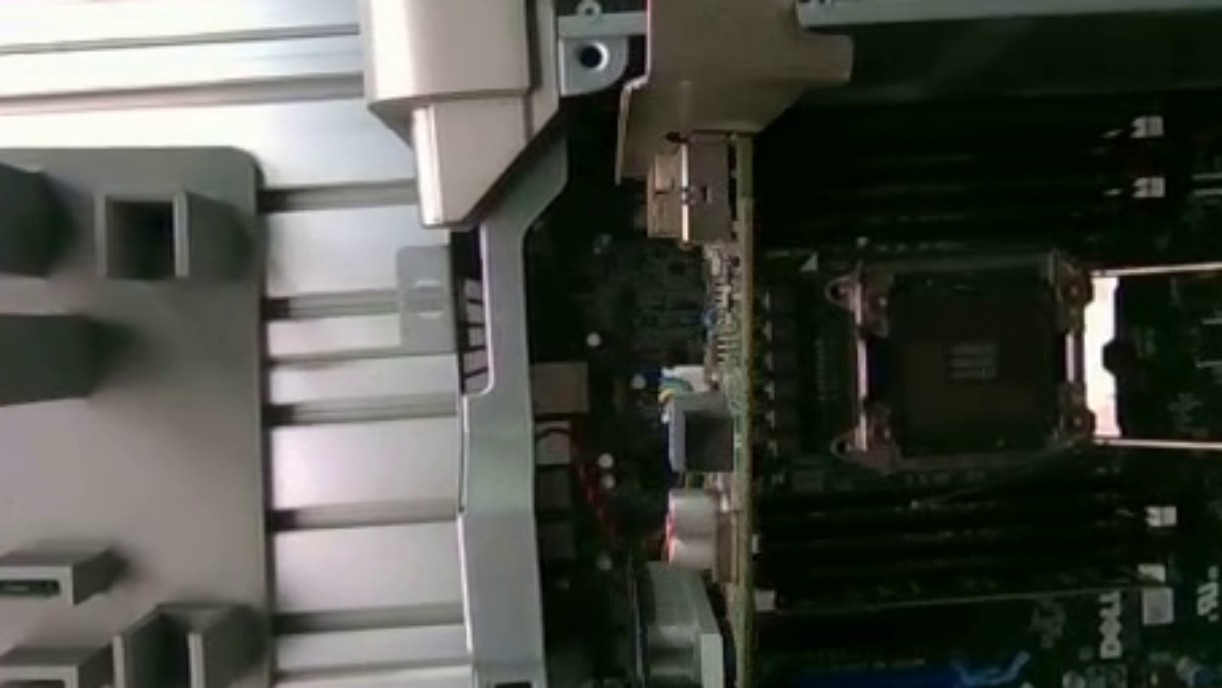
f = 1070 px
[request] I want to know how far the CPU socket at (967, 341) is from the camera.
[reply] around 37.9 cm
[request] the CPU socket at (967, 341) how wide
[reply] around 8.1 cm
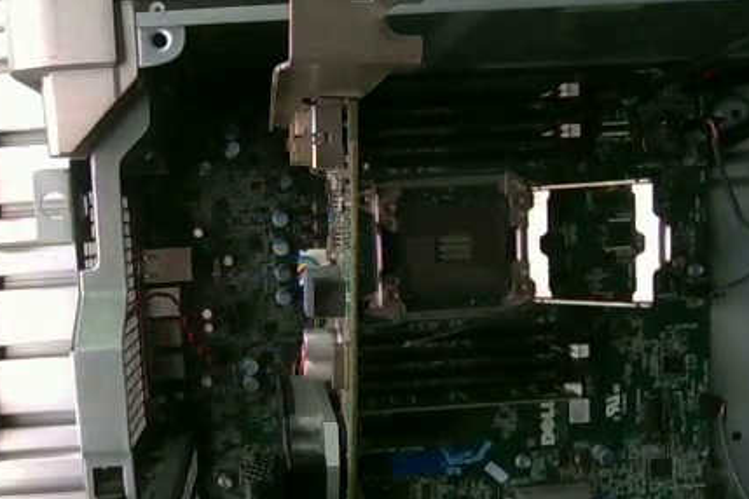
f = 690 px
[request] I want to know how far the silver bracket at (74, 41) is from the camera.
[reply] around 21.1 cm
